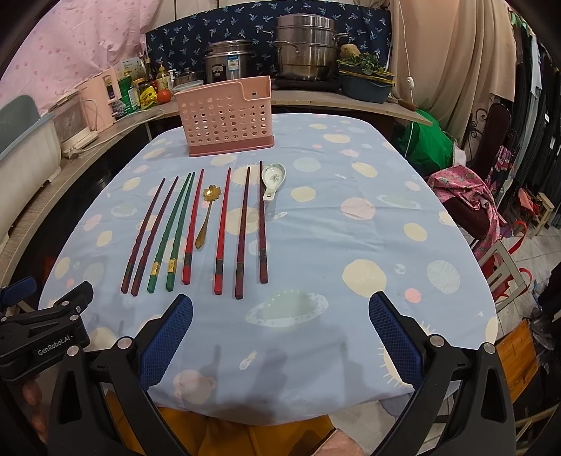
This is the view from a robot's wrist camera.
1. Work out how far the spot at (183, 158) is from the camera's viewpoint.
41 centimetres
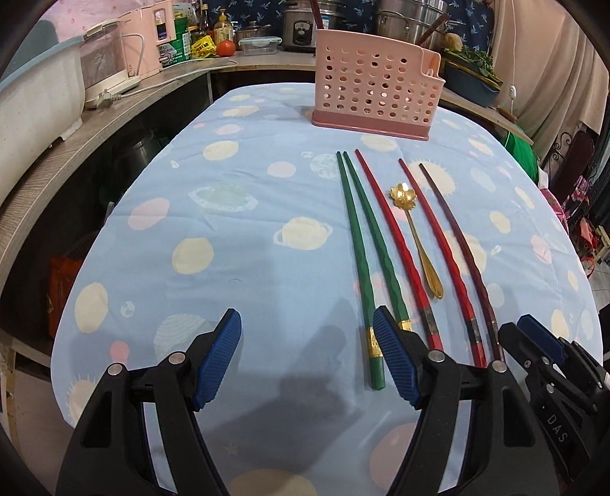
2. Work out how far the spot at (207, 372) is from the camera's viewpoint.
7 centimetres
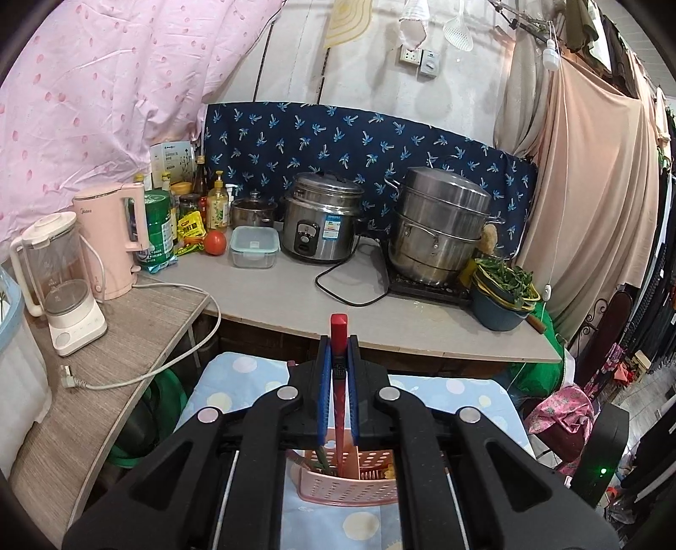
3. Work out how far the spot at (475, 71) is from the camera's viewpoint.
78 centimetres
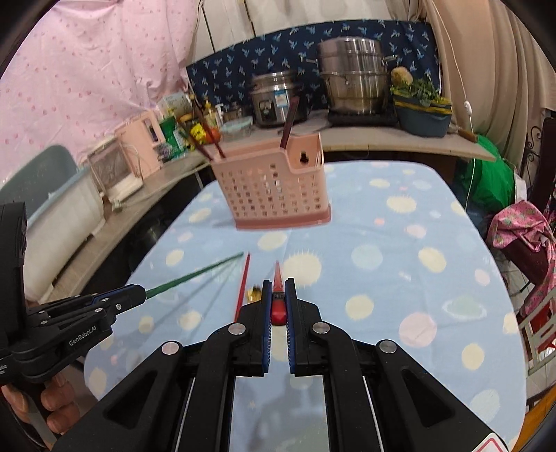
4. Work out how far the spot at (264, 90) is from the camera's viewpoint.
77 centimetres
